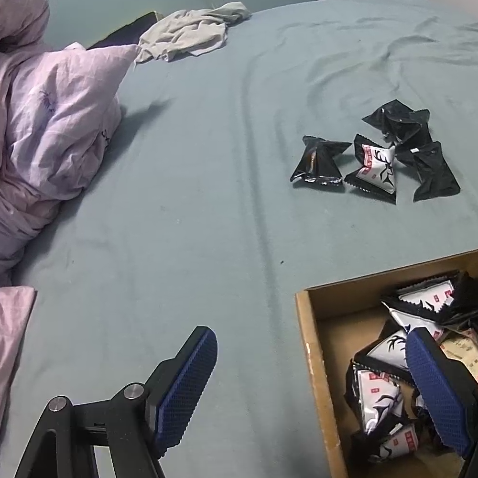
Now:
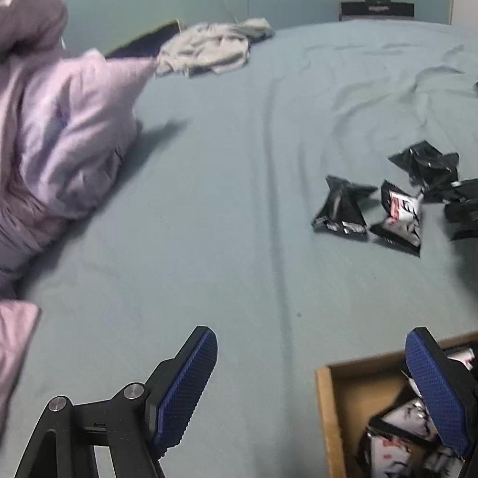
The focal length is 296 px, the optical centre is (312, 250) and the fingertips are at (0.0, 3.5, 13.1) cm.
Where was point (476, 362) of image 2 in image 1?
[455, 291]
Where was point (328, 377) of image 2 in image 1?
[307, 300]
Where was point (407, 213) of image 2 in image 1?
[380, 162]
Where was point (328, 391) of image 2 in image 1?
[307, 313]
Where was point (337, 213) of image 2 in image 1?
[313, 167]
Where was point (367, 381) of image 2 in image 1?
[350, 319]
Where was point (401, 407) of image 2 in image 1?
[385, 340]
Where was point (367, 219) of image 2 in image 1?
[343, 171]
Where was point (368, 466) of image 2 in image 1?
[356, 401]
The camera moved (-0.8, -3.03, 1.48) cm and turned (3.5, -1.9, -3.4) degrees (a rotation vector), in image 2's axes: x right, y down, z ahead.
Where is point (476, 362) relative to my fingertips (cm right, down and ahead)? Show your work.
In image 1: (455, 291)
Lens distortion: too large to triangulate
Depth ≈ 17.6 cm
Right of the camera ≈ 11.6 cm
Down from the camera ≈ 7.9 cm
From the fingertips = (right, down, depth) - fingertips = (11.6, 7.9, 17.6) - (0.0, 3.5, 13.1) = (11.6, 4.4, 4.5) cm
Between the fingers? no
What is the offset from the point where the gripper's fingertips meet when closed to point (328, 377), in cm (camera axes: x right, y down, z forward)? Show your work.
In image 1: (307, 300)
Lens distortion: too large to triangulate
Depth ≈ 15.0 cm
Right of the camera ≈ 0.9 cm
Down from the camera ≈ 6.9 cm
From the fingertips = (right, down, depth) - fingertips = (0.9, 6.9, 15.0) - (0.0, 3.5, 13.1) = (0.9, 3.4, 1.9) cm
Between the fingers? no
